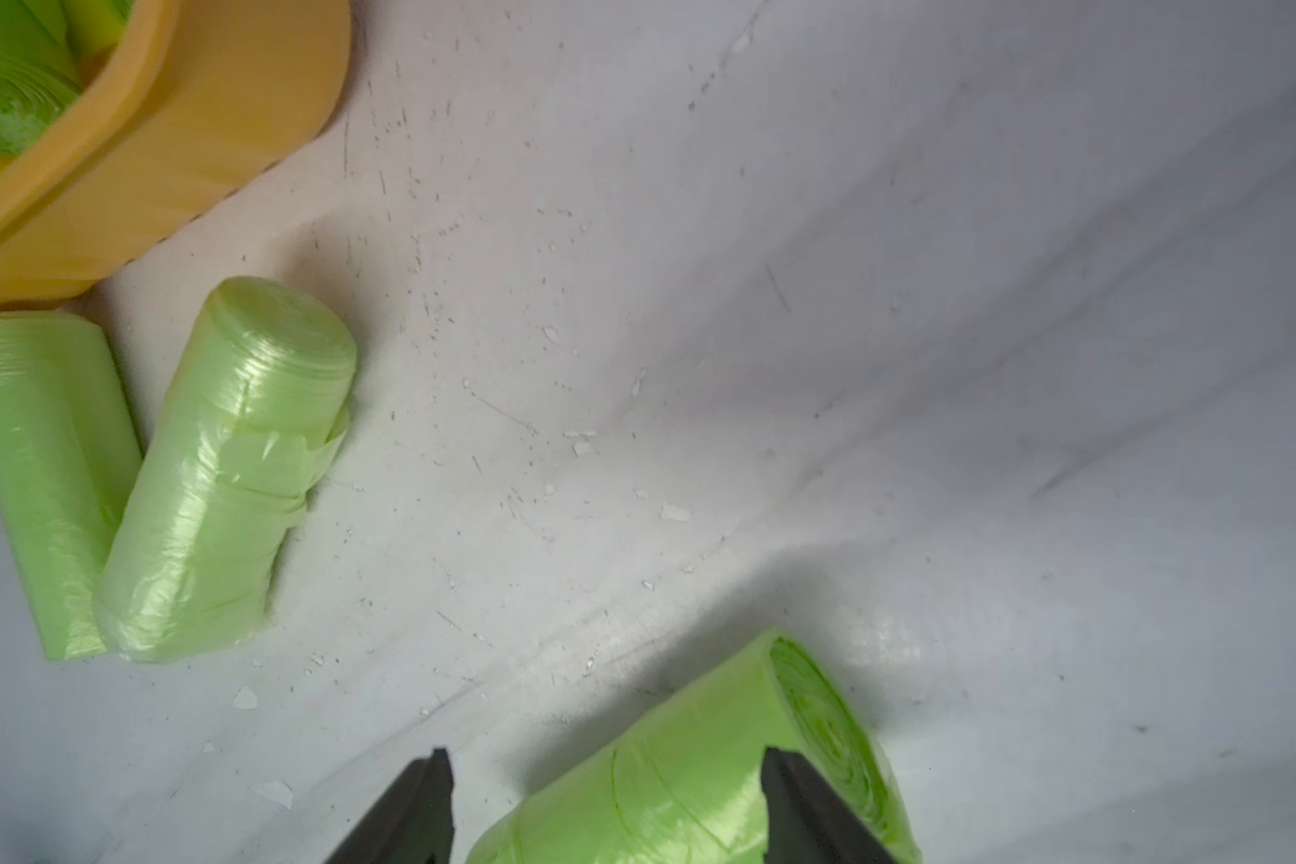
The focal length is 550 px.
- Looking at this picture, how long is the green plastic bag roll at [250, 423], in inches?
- The actual length of the green plastic bag roll at [250, 423] is close to 5.7 in.
